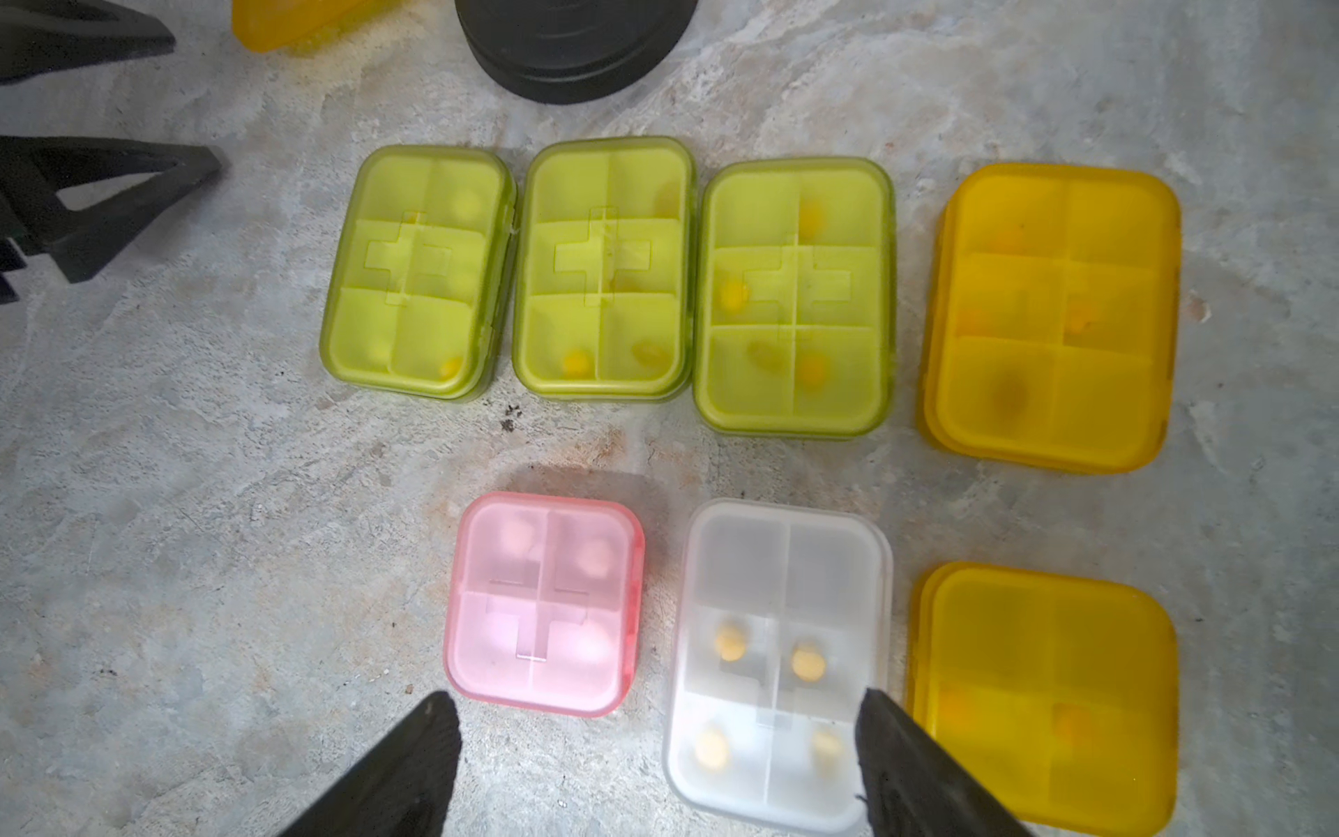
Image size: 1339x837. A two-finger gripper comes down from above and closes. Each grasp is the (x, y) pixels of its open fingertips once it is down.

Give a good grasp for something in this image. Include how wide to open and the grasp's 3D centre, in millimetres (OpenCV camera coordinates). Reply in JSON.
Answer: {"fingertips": [[529, 718], [616, 483]], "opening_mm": 90, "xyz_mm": [-29, 57, 185]}

